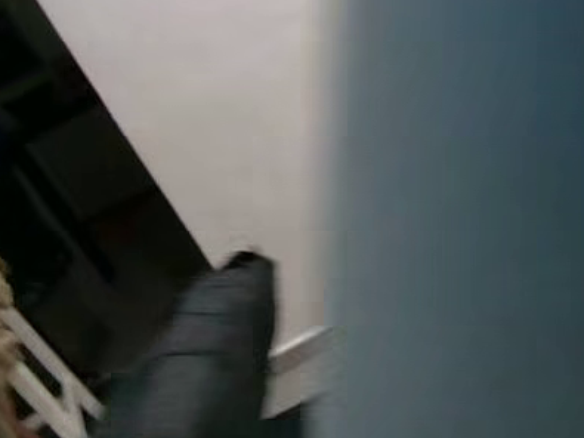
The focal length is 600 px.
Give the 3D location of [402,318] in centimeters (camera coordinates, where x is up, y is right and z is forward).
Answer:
(-0.9, 1.0, 5.4)

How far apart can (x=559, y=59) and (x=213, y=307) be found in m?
0.052

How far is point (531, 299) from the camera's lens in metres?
0.052

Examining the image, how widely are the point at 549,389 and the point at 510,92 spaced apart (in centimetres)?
3.2

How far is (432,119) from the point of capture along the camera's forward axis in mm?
68

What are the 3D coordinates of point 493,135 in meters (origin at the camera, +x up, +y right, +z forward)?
(0.010, 0.023, 0.066)

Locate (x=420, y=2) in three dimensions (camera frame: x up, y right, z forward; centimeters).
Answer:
(2.4, 1.4, 6.5)

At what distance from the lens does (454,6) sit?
64 mm

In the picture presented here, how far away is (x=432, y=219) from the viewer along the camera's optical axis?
0.160 ft

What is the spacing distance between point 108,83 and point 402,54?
3.114 feet

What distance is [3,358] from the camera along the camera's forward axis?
966mm

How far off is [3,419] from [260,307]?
1011mm

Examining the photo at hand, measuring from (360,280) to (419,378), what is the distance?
0.014 meters

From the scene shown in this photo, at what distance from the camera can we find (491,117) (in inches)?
2.60

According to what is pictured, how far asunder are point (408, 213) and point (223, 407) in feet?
0.105

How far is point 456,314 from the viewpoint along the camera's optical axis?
0.176 feet

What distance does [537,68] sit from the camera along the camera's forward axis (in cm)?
6.4

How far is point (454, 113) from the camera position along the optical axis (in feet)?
0.220
